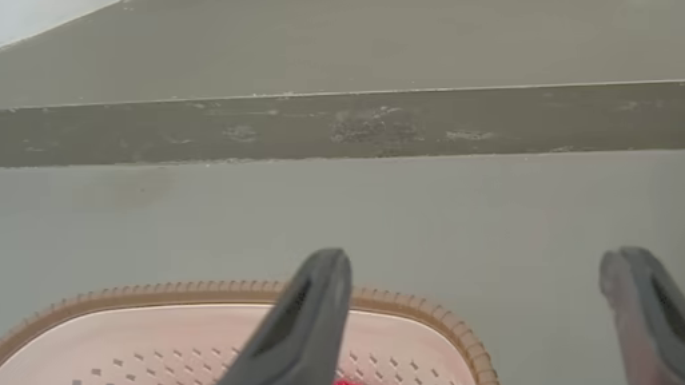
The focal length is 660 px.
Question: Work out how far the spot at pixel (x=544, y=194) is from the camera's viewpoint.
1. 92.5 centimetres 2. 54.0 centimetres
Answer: 2

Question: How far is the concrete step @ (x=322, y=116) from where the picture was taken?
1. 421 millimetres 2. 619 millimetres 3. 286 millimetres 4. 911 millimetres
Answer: 2

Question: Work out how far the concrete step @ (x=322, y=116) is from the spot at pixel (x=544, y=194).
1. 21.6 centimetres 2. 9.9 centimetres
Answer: 1

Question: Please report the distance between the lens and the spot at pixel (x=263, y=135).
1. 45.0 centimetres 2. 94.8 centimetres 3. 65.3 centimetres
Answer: 3

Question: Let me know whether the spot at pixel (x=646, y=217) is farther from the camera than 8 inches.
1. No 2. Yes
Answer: 2

